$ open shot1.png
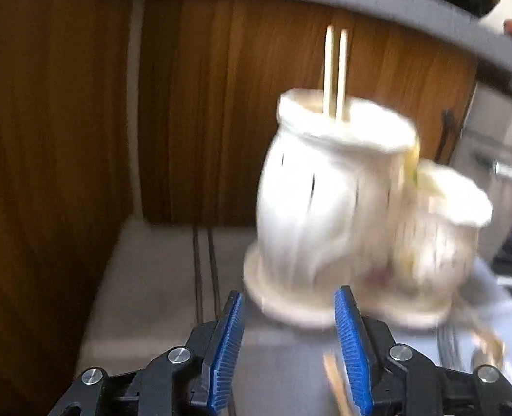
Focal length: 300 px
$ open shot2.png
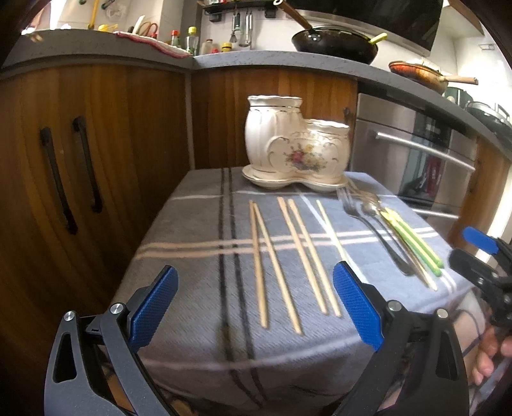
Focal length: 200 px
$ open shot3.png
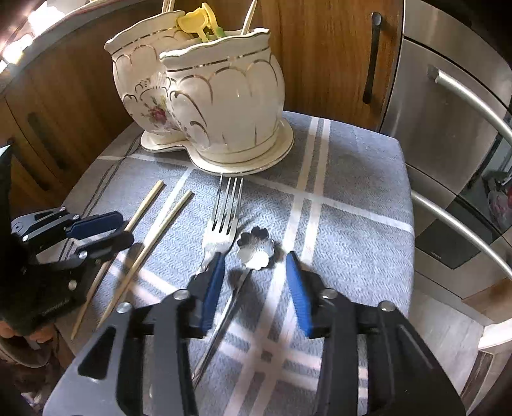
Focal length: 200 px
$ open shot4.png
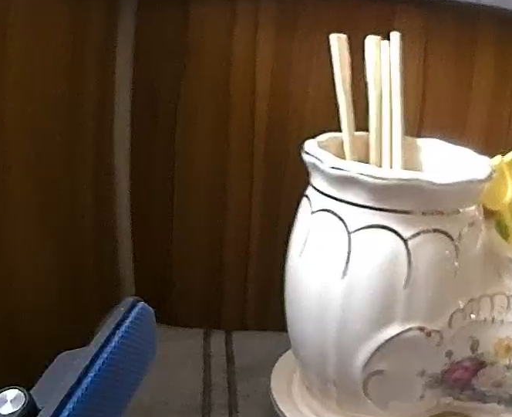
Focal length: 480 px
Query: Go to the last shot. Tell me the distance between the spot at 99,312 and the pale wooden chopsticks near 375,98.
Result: Approximately 36.7 cm
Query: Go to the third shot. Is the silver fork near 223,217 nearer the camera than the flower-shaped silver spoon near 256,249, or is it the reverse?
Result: The flower-shaped silver spoon
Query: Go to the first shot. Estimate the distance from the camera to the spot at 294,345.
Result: Approximately 20.2 cm
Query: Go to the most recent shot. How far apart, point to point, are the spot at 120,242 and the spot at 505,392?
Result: Approximately 41.1 cm
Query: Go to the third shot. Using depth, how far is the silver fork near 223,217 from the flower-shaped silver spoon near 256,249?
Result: Approximately 4.0 cm
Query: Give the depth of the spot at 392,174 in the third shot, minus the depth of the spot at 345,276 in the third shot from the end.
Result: 6.5 cm
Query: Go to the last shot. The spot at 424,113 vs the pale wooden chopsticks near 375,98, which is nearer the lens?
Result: The pale wooden chopsticks near 375,98
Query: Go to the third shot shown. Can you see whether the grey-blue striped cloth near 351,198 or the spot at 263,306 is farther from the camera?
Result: The grey-blue striped cloth near 351,198
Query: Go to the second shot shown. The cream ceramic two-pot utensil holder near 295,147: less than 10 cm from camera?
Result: No
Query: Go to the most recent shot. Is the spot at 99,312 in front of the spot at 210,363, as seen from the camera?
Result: No
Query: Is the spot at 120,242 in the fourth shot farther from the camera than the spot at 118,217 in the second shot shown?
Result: Yes
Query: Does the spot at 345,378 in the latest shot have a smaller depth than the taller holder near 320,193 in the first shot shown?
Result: No
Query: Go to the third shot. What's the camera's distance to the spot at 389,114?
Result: Approximately 22.9 cm
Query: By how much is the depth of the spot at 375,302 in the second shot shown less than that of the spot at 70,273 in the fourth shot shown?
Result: 34.9 cm
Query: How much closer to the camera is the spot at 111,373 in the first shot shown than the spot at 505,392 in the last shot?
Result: 2.6 cm
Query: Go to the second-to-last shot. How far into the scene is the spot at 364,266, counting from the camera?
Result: Approximately 11.9 cm
